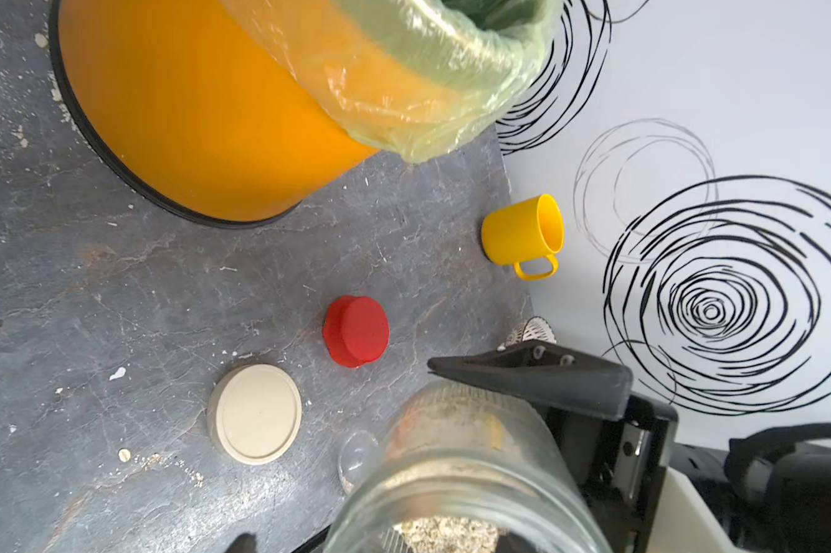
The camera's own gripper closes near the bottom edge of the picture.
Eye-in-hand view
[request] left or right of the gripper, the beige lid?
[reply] Left.
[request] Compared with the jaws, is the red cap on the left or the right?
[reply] Left.
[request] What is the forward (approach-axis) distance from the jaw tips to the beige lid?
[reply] ~21.7cm.
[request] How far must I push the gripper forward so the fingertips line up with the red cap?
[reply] ~30.7cm.
